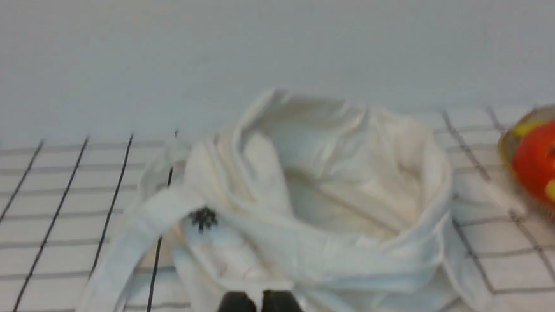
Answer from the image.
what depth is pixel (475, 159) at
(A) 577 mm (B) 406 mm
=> (A)
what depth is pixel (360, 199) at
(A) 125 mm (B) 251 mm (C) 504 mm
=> (C)
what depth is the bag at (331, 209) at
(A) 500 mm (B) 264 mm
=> (A)
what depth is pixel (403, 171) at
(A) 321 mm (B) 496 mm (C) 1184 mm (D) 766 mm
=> (B)
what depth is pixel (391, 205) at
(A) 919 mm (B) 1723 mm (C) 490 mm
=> (C)
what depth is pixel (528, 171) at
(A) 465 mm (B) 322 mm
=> (A)
